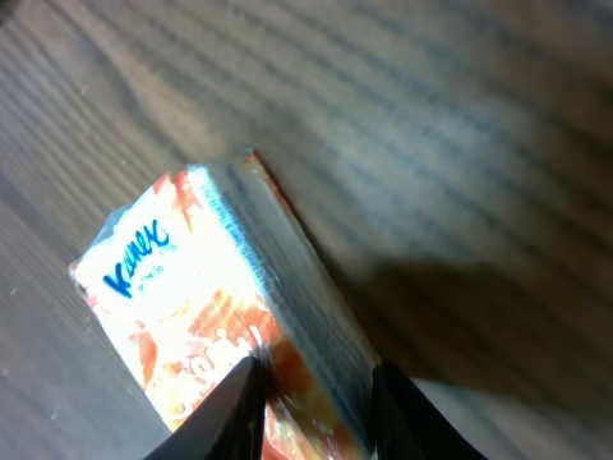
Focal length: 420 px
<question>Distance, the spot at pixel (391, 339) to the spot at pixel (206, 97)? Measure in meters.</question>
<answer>Somewhere around 0.075 m.</answer>
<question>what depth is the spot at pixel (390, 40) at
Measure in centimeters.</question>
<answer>The spot at pixel (390, 40) sits about 8.1 cm away.</answer>
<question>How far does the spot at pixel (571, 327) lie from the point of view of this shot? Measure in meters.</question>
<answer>I'd estimate 0.081 m.</answer>
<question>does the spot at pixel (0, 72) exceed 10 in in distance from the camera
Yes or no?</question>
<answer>No.</answer>
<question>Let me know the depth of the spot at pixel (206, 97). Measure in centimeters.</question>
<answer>Its depth is about 10.5 cm.</answer>
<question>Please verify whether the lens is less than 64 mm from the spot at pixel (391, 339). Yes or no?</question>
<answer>No.</answer>
